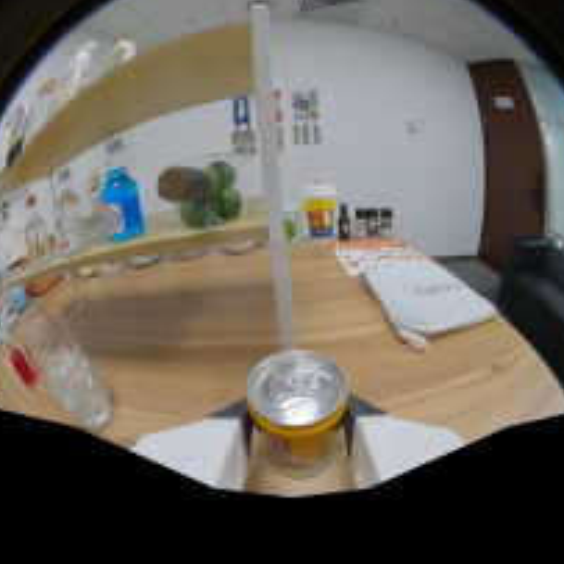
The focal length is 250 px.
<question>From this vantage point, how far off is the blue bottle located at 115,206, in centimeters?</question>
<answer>approx. 16.4 centimeters</answer>
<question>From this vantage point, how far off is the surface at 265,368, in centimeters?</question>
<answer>approx. 13.1 centimeters</answer>
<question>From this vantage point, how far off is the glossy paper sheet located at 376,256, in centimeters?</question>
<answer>approx. 51.1 centimeters</answer>
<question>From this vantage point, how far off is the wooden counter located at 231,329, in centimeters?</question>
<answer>approx. 32.7 centimeters</answer>
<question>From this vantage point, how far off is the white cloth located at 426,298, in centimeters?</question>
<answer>approx. 30.7 centimeters</answer>
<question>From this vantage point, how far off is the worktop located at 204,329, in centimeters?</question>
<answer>approx. 32.9 centimeters</answer>
